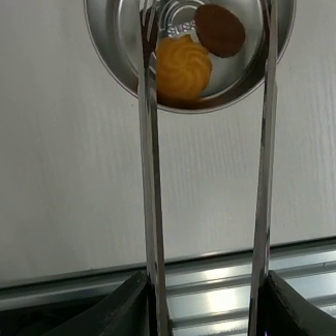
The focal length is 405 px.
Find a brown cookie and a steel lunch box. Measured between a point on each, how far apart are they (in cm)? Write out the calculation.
Brown cookie: at (220, 29), depth ≈ 25.8 cm
Steel lunch box: at (110, 32), depth ≈ 26.9 cm
Offset in the image plane ≈ 7.4 cm
Depth offset = 26.9 - 25.8 = 1.1 cm
Total distance = √(offset in the image plane² + depth offset²) = √(7.4² + 1.1²) = 7.5 cm
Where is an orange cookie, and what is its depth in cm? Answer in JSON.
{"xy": [182, 68], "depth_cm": 26.5}
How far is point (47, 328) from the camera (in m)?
0.31
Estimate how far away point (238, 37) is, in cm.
26.2
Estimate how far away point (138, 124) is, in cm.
29.2
